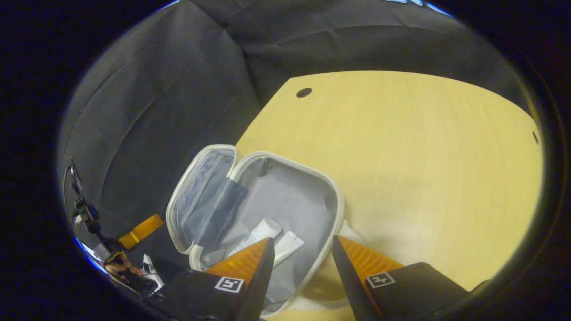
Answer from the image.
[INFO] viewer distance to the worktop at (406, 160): 210 millimetres
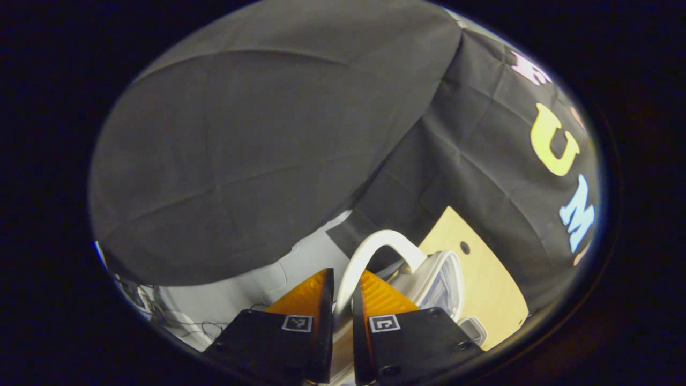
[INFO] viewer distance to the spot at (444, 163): 750 millimetres
